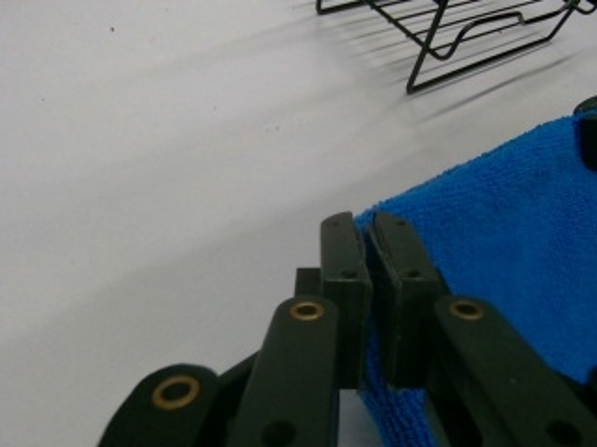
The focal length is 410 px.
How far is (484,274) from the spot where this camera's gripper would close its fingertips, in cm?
6.5

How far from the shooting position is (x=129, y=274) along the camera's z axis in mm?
175

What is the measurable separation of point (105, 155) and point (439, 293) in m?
0.189

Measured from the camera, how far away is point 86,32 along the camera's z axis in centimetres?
26.4

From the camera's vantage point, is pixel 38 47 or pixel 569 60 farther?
pixel 569 60

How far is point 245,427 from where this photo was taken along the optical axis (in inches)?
1.90

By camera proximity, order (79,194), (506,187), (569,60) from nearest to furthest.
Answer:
(506,187), (79,194), (569,60)

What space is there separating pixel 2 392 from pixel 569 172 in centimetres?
22.7

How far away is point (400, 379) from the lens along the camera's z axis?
77 millimetres

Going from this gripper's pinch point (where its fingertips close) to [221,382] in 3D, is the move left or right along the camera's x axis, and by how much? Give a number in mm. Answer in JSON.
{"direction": "left", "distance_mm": 28}

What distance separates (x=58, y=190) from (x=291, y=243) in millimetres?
111

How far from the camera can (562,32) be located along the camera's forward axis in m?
0.376

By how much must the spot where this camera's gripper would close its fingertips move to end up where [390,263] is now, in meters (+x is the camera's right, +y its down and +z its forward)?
(0.003, 0.001, -0.029)

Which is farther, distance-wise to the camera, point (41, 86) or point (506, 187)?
point (41, 86)

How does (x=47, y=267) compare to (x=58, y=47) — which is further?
(x=58, y=47)

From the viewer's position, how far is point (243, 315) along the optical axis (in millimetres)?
172

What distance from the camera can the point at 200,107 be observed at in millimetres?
240

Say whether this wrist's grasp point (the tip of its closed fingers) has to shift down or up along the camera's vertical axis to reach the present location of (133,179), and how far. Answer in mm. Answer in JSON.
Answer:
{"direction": "up", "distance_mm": 29}

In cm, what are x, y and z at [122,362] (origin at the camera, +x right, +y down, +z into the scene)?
(-6.6, 5.2, 15.5)

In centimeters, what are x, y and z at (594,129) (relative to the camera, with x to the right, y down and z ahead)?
(11.5, -3.7, 15.0)

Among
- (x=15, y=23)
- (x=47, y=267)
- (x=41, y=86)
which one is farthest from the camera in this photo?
(x=15, y=23)

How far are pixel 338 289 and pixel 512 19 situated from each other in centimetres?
41.0

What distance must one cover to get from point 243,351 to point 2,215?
12.2 cm

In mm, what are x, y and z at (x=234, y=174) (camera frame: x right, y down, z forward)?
(-33, -26, 215)

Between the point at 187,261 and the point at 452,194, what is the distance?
0.115 metres

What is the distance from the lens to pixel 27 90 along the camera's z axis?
22.8cm

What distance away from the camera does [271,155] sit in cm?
22.6
